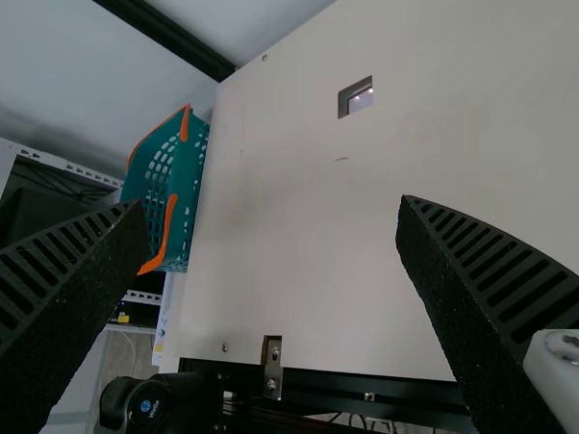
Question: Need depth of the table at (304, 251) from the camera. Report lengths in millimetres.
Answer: ~541 mm

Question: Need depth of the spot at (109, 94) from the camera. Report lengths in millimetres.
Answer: ~1009 mm

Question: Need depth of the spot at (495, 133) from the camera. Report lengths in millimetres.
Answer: ~394 mm

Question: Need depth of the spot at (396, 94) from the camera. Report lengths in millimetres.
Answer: ~504 mm

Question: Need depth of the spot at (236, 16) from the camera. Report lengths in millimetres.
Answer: ~756 mm

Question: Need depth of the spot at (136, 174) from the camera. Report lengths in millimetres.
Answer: ~1006 mm

